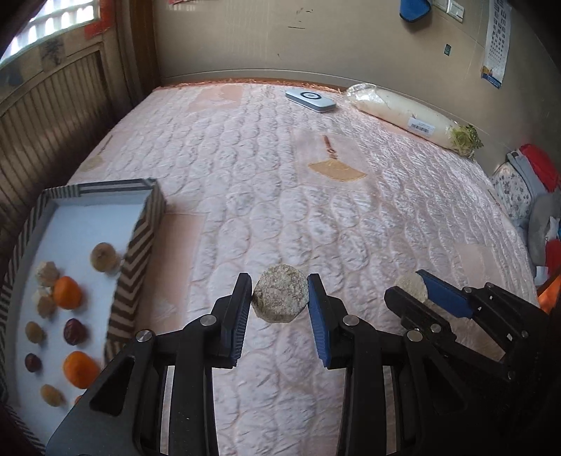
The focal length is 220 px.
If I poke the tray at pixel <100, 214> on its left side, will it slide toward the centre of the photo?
yes
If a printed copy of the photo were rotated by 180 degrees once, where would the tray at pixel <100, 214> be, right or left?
right
